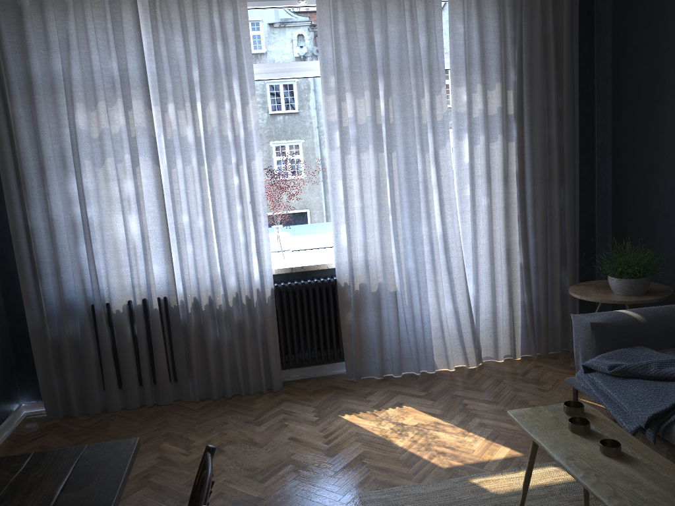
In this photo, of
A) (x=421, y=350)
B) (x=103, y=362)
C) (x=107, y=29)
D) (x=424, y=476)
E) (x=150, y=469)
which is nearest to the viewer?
(x=424, y=476)

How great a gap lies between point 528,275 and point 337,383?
1577 millimetres

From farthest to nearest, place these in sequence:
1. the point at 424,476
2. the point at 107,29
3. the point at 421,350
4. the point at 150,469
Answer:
the point at 421,350 > the point at 107,29 > the point at 150,469 > the point at 424,476

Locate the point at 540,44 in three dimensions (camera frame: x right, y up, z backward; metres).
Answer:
(1.39, 1.48, -3.98)

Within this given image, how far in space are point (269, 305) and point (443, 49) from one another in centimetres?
209

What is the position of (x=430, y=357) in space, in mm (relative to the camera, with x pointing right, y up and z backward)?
(665, -678, -4166)

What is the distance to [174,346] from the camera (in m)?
3.94

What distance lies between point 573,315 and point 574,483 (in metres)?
0.97

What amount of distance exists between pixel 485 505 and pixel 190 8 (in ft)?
10.7

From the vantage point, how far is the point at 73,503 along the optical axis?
1.50 metres

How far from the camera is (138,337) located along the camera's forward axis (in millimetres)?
3887

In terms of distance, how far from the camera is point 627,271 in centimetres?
354

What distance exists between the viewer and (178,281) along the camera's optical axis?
3869 mm

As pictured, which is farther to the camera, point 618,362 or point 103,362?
point 103,362

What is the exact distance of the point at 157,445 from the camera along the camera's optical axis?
3.40 m

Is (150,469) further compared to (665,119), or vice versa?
(665,119)

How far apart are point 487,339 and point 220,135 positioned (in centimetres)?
238

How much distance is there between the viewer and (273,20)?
409 cm

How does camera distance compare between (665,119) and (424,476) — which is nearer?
(424,476)

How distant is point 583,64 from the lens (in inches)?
169

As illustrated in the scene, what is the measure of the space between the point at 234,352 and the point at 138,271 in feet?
2.74

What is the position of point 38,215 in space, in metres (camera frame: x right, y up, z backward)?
(-1.90, 0.30, -3.71)

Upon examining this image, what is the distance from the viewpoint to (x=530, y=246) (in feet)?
13.8
